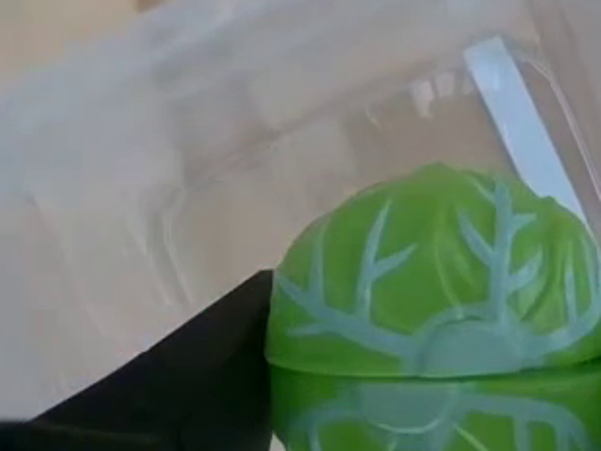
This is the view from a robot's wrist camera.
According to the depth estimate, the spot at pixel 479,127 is 175 millimeters from the camera.
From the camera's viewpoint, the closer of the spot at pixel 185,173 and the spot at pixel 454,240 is the spot at pixel 454,240.
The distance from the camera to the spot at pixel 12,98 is 206 millimeters.
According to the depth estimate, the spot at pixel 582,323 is 77 millimeters from the camera.
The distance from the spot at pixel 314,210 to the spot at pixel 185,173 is 41 millimeters.
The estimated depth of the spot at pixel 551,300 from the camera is 75 millimeters.
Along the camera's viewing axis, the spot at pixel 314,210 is 190 millimeters out.
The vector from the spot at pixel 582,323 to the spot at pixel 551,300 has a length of 6 millimeters.
